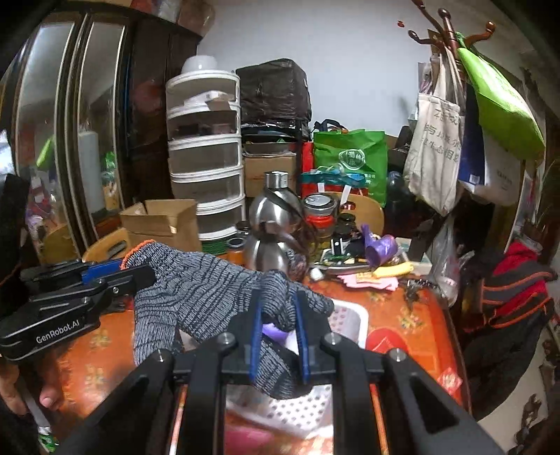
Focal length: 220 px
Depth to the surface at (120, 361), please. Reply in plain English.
Judging by eye, the surface at (120, 361) is 30.4 centimeters from the camera.

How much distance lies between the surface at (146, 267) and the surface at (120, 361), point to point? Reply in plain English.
The direct distance between the surface at (146, 267) and the surface at (120, 361) works out to 36.0 centimeters.

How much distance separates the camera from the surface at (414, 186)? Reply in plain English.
Along the camera's viewing axis, the surface at (414, 186) is 64.5 centimeters out.

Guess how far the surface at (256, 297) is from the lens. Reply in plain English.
From the lens, the surface at (256, 297) is about 11.1 centimeters away.

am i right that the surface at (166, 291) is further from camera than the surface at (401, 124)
Nope.

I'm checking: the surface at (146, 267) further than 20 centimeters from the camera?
Nope.

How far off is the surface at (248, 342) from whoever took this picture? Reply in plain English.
From the viewpoint of this photo, the surface at (248, 342) is 7.8 centimeters away.

